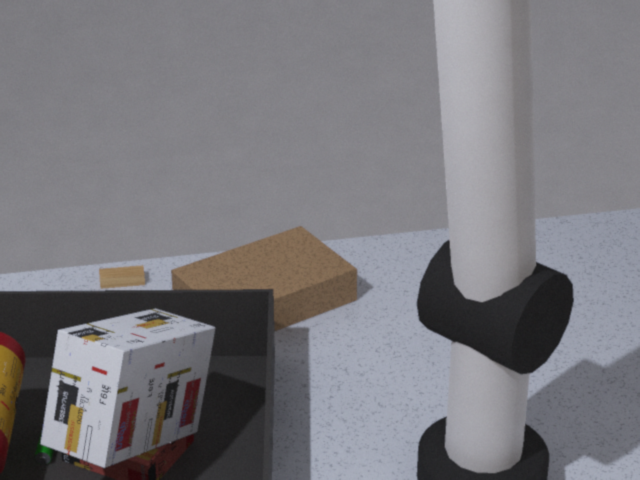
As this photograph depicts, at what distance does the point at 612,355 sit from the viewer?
131.4 cm

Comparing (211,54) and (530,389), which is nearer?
(530,389)

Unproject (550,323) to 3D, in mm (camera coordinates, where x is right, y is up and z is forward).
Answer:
(174, -63, 1052)

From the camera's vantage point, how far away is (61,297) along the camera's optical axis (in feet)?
4.170

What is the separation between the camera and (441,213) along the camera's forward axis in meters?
2.972

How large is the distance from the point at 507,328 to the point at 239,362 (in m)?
0.356

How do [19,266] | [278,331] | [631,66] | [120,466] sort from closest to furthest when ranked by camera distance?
[120,466] < [278,331] < [19,266] < [631,66]

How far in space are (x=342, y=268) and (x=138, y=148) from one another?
1924 millimetres

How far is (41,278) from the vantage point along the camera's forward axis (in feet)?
4.687

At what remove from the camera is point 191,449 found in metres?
1.191

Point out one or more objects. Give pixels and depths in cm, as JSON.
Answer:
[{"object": "box", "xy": [126, 385], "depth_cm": 104.5}]

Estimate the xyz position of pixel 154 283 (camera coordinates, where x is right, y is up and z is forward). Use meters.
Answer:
(-0.169, -0.044, 1.420)

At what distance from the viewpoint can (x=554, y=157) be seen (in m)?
3.193

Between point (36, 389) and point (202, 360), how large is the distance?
0.668 feet

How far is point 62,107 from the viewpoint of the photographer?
134.52 inches

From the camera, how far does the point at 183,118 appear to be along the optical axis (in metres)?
3.365

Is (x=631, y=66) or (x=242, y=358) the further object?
(x=631, y=66)

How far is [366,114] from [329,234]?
0.577 m
